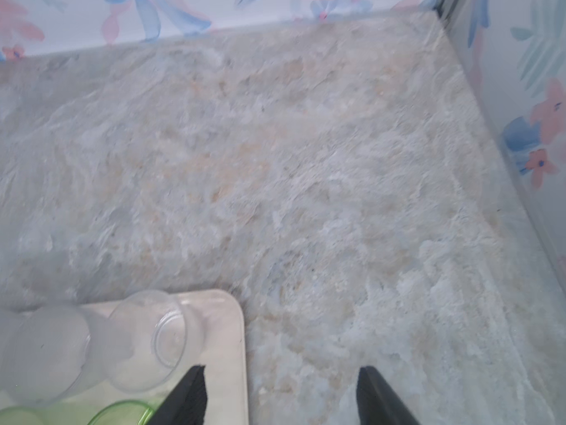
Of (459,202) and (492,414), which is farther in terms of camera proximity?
(459,202)

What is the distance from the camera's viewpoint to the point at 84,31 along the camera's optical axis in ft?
1.619

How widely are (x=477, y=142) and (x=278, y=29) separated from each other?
1.170 ft

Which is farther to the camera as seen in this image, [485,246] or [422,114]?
[422,114]

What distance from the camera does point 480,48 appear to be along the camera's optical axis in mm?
470

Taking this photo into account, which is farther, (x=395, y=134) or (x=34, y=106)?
(x=34, y=106)

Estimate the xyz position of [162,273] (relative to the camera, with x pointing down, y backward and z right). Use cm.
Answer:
(6.8, -33.3, -14.3)

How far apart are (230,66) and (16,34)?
37.3 cm

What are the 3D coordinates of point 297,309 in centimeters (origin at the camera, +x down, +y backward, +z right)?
(10.2, -31.0, 1.6)

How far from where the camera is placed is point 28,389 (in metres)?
0.215

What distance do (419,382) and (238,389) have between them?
182mm

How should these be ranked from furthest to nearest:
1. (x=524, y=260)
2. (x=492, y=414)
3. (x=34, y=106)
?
1. (x=34, y=106)
2. (x=524, y=260)
3. (x=492, y=414)

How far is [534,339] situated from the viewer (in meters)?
0.288

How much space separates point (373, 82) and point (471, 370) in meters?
0.373

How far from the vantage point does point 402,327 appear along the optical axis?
0.979 feet

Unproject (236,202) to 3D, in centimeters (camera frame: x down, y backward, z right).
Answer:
(-1.2, -36.6, -6.1)

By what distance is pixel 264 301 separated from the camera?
315 millimetres

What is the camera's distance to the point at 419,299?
308 mm

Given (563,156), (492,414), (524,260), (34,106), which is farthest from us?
(34,106)

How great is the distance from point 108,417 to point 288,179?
285 millimetres

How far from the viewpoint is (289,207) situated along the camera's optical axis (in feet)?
1.181

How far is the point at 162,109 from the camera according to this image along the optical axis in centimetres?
43.2

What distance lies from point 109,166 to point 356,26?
44.5 cm
